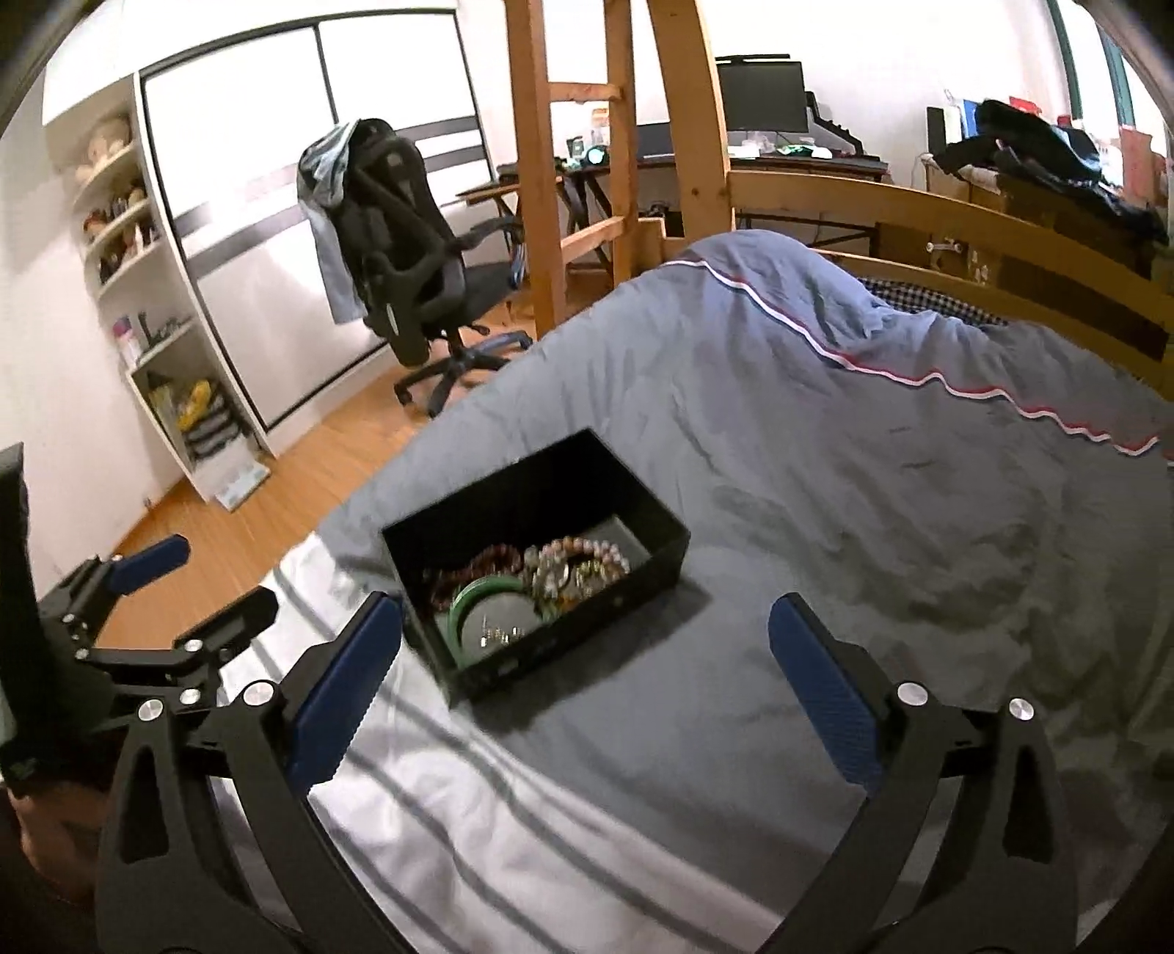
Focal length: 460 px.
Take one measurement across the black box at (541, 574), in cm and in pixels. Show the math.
True span: about 13.0 cm
Edges: (490, 474), (577, 642)
Span in the image = sqrt((577 - 490)^2 + (642 - 474)^2) = 189 px
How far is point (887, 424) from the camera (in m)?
0.36
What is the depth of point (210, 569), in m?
1.21
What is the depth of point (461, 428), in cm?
40.6
